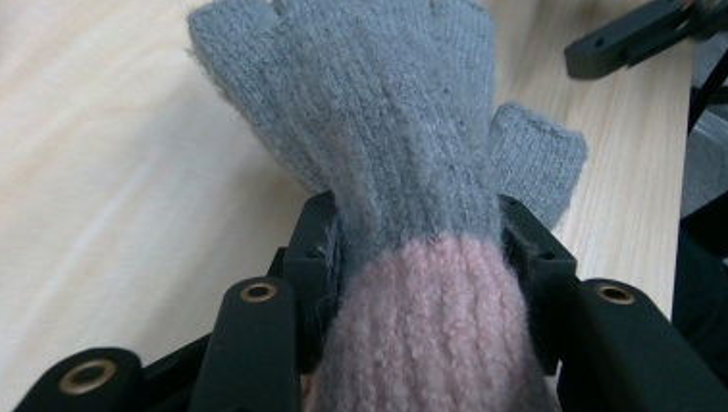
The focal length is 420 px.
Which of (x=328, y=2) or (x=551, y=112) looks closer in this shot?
(x=328, y=2)

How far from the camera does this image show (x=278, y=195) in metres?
0.164

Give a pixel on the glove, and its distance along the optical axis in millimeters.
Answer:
(390, 112), 92 millimeters

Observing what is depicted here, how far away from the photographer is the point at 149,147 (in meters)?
0.160

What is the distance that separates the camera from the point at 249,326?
0.064 meters

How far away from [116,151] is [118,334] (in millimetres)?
66

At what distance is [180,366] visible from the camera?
0.069 meters

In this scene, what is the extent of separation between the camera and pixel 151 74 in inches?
6.74

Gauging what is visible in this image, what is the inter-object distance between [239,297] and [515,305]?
0.156ft

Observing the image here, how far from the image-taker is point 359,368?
0.227 ft

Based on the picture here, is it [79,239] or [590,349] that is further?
[79,239]

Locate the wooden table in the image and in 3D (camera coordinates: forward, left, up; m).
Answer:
[89, 189], at (0.150, 0.097, 0.006)

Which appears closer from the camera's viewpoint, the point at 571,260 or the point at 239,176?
the point at 571,260

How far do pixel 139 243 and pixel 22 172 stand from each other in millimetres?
48

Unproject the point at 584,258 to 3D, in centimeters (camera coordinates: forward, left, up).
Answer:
(18.5, -9.9, -2.4)

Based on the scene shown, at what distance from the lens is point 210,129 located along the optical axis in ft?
0.552

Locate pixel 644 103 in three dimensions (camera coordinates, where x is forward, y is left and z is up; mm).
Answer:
(231, -159, 58)

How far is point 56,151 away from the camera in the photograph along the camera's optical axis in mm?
152

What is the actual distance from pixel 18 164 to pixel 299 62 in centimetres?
11.5
